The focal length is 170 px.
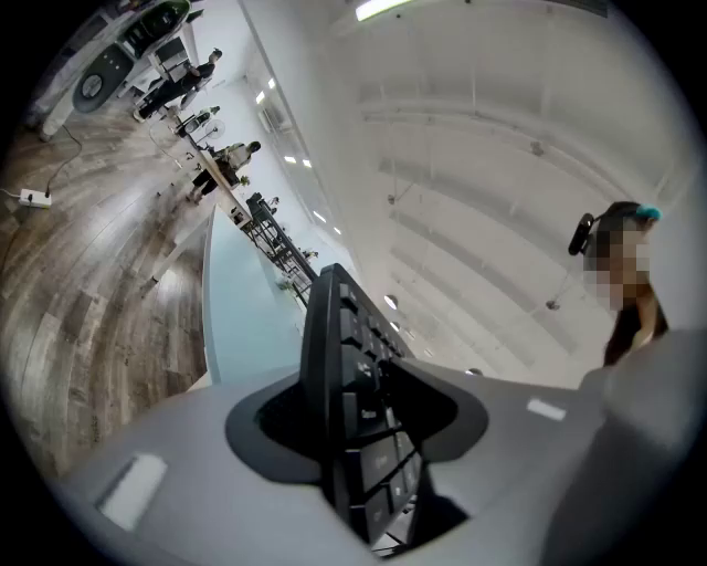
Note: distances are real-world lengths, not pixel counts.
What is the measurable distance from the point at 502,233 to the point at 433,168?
1622 millimetres

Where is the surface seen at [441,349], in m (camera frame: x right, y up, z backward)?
(3.855, -3.180, -6.743)

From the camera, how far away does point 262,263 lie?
1.083 m

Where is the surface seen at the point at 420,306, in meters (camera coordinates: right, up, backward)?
(2.457, -1.034, -6.099)

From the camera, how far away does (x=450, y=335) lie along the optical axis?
554.8 cm

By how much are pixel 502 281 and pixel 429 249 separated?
6.210ft

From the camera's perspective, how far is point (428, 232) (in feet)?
12.270

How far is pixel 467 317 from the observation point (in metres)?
4.242

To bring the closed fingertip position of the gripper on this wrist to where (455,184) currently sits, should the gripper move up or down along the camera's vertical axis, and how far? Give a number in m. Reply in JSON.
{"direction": "up", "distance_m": 1.646}

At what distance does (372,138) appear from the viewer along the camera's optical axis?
275.2 centimetres

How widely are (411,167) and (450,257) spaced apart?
217.9 cm

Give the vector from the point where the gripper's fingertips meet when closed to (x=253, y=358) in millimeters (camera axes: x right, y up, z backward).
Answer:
(-271, -150, -255)

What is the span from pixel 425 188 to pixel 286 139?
216.81 inches

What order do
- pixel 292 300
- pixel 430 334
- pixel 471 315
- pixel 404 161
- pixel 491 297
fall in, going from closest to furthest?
pixel 292 300, pixel 404 161, pixel 491 297, pixel 471 315, pixel 430 334

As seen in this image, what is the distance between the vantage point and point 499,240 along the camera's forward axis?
2350 mm

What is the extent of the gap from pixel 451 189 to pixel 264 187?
6.678 m

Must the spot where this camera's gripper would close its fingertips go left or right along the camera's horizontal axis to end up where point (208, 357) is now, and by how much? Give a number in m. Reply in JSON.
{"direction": "left", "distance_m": 0.297}

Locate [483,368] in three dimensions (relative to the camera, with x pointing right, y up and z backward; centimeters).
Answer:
(472.0, -330.8, -486.5)

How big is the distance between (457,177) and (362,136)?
1921mm

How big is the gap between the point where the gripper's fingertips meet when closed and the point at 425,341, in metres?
7.863

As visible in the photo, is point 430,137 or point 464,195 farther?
point 464,195

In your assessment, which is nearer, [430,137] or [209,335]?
[209,335]

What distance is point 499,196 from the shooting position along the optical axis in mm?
1829

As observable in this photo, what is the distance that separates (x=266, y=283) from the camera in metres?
0.908

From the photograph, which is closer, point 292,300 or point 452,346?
point 292,300

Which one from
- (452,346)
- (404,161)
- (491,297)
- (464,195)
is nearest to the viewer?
(464,195)

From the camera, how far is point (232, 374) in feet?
0.861
